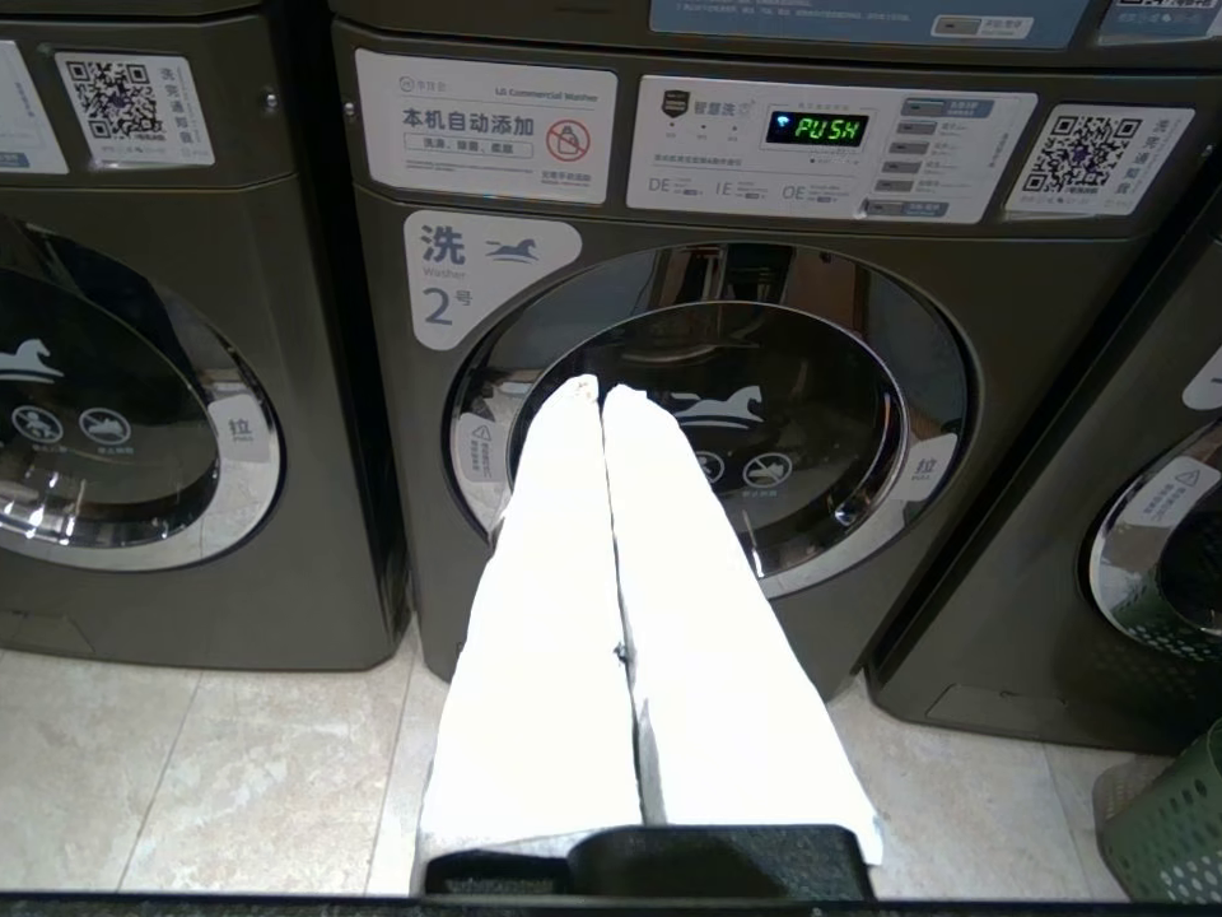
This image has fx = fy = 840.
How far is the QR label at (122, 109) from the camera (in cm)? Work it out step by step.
Actual size: about 9.6 cm
Edge pixels: (75, 111), (200, 107)
Size in the image = sqrt((200 - 75)^2 + (111 - 107)^2) = 125 px
Depth = focal length * actual size / size in the image = 840 * 9.6 / 125 = 64.5 cm
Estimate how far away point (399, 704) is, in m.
1.298
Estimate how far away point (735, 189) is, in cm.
64.1
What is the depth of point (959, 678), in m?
1.167
